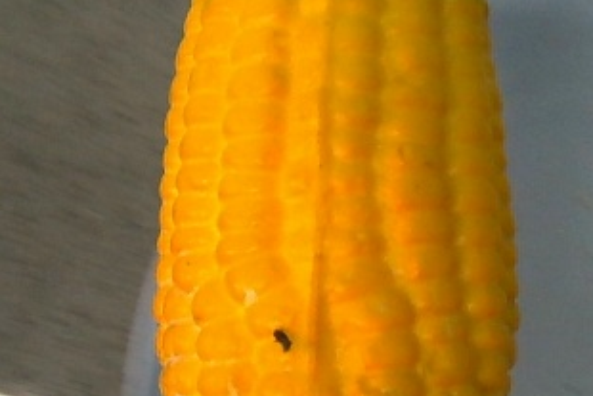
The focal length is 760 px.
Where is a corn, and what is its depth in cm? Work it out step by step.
Pixel: (333, 303)
Edges: (157, 341), (513, 341)
Span in pixels = 513 - 157 = 356 px
Real span ≈ 3.8 cm
Distance from the camera = focal length · real span / span in pixels = 760 · 3.8 / 356 = 8.1 cm
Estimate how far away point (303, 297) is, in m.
0.076
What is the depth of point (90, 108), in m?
0.225
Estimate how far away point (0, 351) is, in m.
0.235
